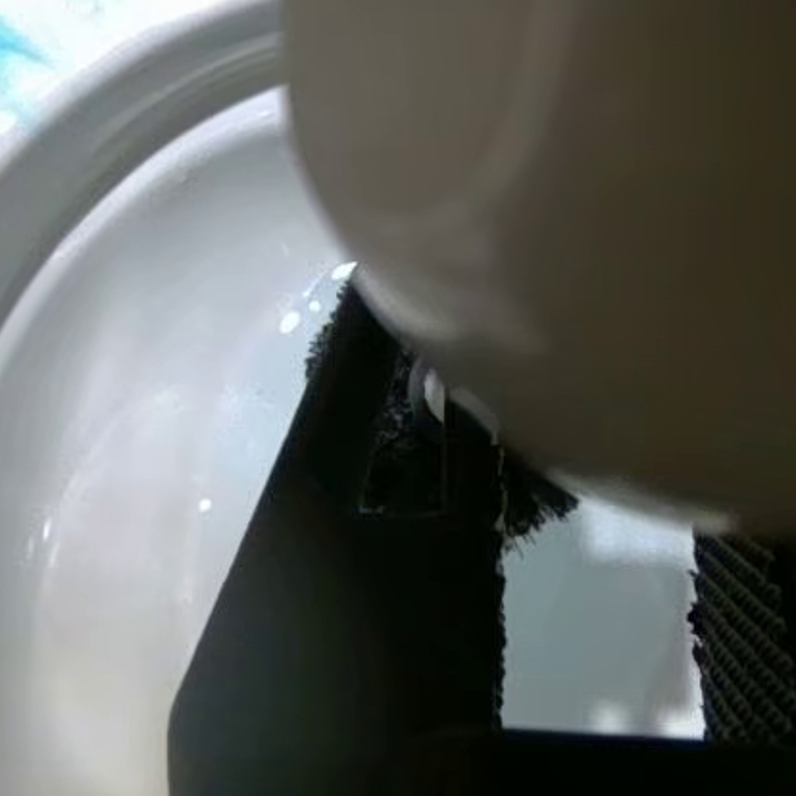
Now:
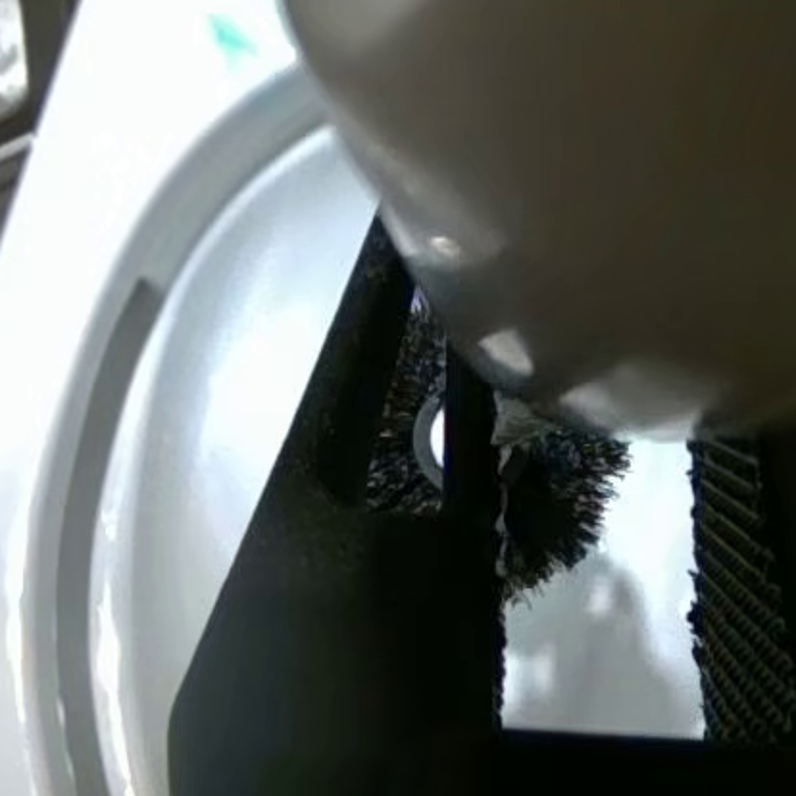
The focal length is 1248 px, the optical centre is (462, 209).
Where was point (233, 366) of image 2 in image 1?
[72, 513]
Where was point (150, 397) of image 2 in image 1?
out of view
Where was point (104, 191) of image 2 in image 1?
out of view
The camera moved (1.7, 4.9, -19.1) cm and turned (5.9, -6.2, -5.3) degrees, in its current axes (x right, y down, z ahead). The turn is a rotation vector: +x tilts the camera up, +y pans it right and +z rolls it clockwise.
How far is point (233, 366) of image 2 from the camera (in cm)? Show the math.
Same point in image 1: (72, 513)
Lens distortion: small
With the camera's turn undone = (72, 513) rotated by (-5.9, 6.2, 5.3) degrees = (175, 610)
Shift in y = 610 - 366 = 244 px
Pixels from centre = 610 - 209 = 401 px
Depth = (focal length * move down - pixels from centre * move ahead) / shift = (1248 * 4.9 - 401 * (-19.1)) / 244 = (6115.2 - (-7659.1)) / 244 = 13774.3 / 244 = 56.5 cm
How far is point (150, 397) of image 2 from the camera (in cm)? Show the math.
Same point in image 1: out of view, so can't triangulate
Depth by eye: about 52.5 cm
